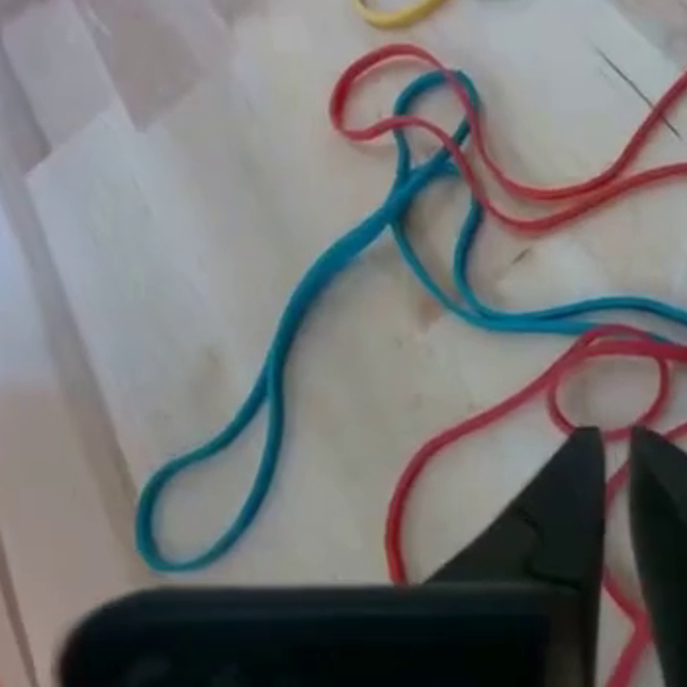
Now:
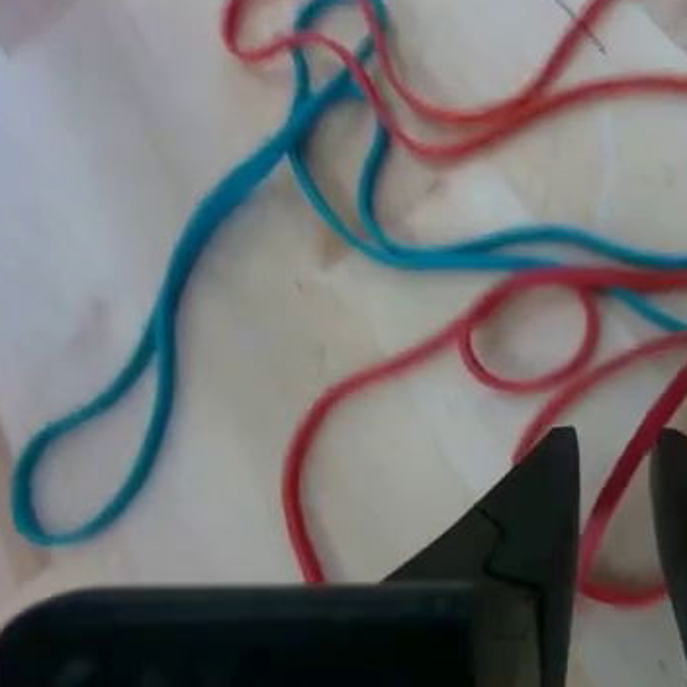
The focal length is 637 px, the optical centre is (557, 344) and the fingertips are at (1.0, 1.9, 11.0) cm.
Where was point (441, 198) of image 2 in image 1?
[528, 268]
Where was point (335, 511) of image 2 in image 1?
[430, 550]
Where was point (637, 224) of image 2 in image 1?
out of view
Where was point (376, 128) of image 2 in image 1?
[470, 202]
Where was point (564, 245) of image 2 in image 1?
[643, 314]
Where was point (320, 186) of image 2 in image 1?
[418, 254]
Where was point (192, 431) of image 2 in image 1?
[300, 472]
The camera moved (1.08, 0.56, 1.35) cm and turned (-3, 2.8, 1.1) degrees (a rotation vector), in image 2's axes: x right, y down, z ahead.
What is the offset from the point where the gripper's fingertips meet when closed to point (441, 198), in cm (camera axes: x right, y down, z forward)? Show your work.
Same point in image 1: (528, 268)
Lens distortion: small
With the camera's turn undone = (528, 268) rotated by (3, -2.8, -1.1) degrees = (495, 234)
Disparity in x = 495 - 441 = 54 px
Pixels from centre = 495 - 557 = -62 px
Depth = (focal length * move right - pixels from centre * move ahead) / disparity = (637 * 1.08 - (-62) * 1.35) / 54 = (687.96 - (-83.7)) / 54 = 771.66 / 54 = 14.3 cm
Right of the camera = (x - centre x) * depth / focal length = (441 - 557) * 14.3 / 637 = -2.6 cm
Down from the camera = (y - centre y) * depth / focal length = (198 - 344) * 14.3 / 637 = -3.3 cm
From the fingertips = (right, down, depth) - fingertips = (-2.6, -3.3, 14.3) - (1.0, 1.9, 11.0) = (-3.6, -5.2, 3.3) cm
Between the fingers? no
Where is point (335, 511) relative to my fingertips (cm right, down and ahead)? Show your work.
Same point in image 1: (430, 550)
Lens distortion: small
With the camera's turn undone = (430, 550) rotated by (3, -2.8, -1.1) degrees = (403, 518)
Disparity in x = 403 - 335 = 68 px
Pixels from centre = 403 - 557 = -154 px
Depth = (focal length * move right - pixels from centre * move ahead) / disparity = (637 * 1.08 - (-154) * 1.35) / 68 = (687.96 - (-207.9)) / 68 = 895.86 / 68 = 13.2 cm
Right of the camera = (x - centre x) * depth / focal length = (335 - 557) * 13.2 / 637 = -4.6 cm
Down from the camera = (y - centre y) * depth / focal length = (511 - 344) * 13.2 / 637 = 3.5 cm
From the fingertips = (right, down, depth) - fingertips = (-4.6, 3.5, 13.2) - (1.0, 1.9, 11.0) = (-5.6, 1.6, 2.2) cm
Between the fingers? no
